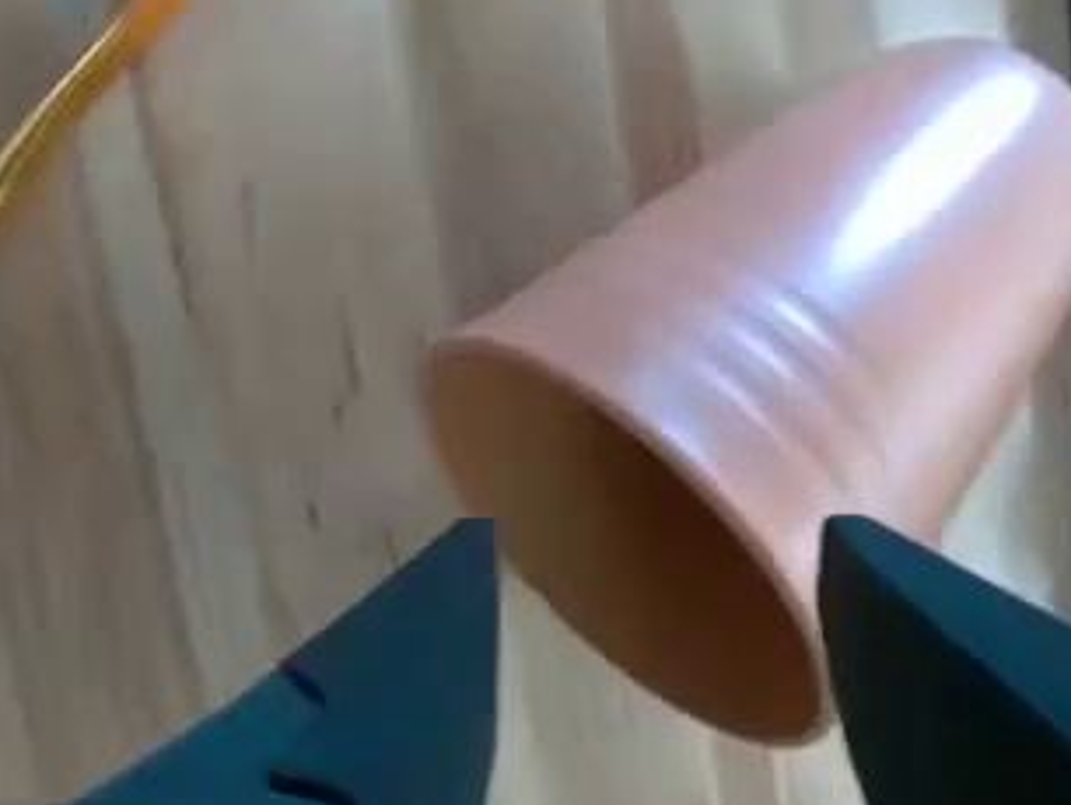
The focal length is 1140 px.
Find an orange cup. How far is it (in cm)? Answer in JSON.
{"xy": [747, 379], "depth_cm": 14.5}
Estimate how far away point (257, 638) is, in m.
0.20
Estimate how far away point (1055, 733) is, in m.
0.07
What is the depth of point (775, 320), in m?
0.15
